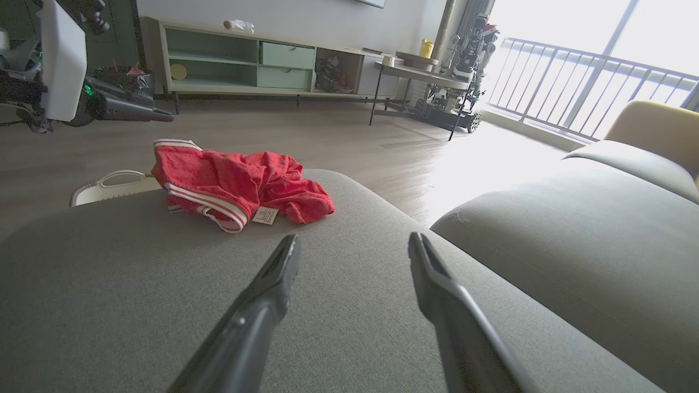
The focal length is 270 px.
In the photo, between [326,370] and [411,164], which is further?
[411,164]

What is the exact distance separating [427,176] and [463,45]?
175.9cm

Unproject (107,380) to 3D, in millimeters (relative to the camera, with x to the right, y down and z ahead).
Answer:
(-169, 113, 178)

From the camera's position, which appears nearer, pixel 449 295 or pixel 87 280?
pixel 449 295

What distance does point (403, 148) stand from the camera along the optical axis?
1.954m

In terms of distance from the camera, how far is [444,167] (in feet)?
5.894

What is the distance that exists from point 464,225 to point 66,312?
1.867ft

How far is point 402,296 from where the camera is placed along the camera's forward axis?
0.276m

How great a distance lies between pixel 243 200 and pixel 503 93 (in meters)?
4.183

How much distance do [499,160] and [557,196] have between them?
175.3cm

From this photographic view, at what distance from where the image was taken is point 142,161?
116.7 cm

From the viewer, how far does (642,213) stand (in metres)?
0.668

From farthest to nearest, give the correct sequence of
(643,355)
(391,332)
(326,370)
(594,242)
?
(594,242)
(643,355)
(391,332)
(326,370)

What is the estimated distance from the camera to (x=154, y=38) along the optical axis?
1552mm

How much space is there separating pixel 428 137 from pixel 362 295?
231.4 cm

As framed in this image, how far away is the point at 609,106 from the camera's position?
2.776 metres

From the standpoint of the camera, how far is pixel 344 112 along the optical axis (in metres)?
2.534

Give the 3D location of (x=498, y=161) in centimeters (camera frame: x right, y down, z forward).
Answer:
(119.8, -46.4, 217.1)

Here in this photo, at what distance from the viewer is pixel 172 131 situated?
1483 millimetres

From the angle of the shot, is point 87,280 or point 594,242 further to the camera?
point 594,242

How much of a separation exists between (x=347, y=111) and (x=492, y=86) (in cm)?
229.9

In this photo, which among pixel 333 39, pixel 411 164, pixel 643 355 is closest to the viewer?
pixel 643 355

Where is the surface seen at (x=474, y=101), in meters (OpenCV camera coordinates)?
(1.272, -1.194, 2.733)
